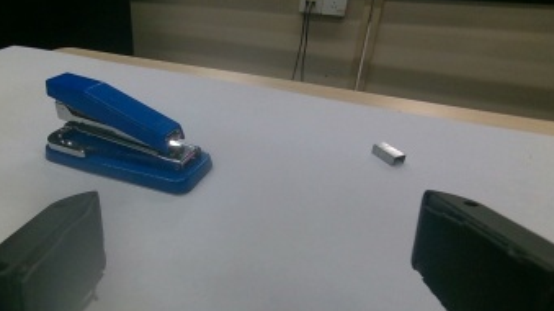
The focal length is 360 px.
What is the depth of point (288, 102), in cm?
38.5
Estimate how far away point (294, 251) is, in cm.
20.3
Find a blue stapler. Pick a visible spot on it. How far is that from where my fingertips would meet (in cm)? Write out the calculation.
Where the fingertips would meet: at (254, 203), depth: about 11.2 cm
Blue stapler: at (118, 141), depth: about 26.5 cm
Ahead = object depth - fingertip depth = 26.5 - 11.2 = 15.3 cm
Right of the fingertips: about -9.0 cm
Down from the fingertips: about -3.7 cm
Total distance = sqrt(ahead^2 + right^2 + down^2) = sqrt(15.3^2 + (-9.0)^2 + (-3.7)^2) = 18.1 cm
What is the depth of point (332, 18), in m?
1.330
